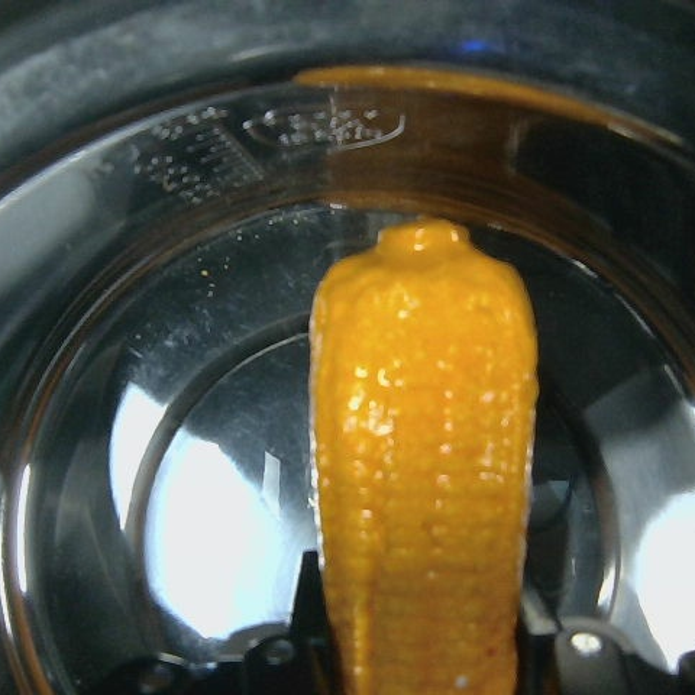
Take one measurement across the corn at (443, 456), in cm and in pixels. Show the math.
Physical size ~ 3.8 cm
Edges: (313, 456), (530, 456)
Size in the image = 530 - 313 = 217 px
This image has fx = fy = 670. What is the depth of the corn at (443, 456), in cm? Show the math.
Distance = focal length * physical size / size in the image = 670 * 3.8 / 217 = 11.7 cm
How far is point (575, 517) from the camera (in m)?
0.170
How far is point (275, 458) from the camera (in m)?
0.171
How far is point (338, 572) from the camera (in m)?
0.117
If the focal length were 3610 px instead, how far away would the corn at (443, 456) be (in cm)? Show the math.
Distance = focal length * physical size / size in the image = 3610 * 3.8 / 217 = 63.2 cm
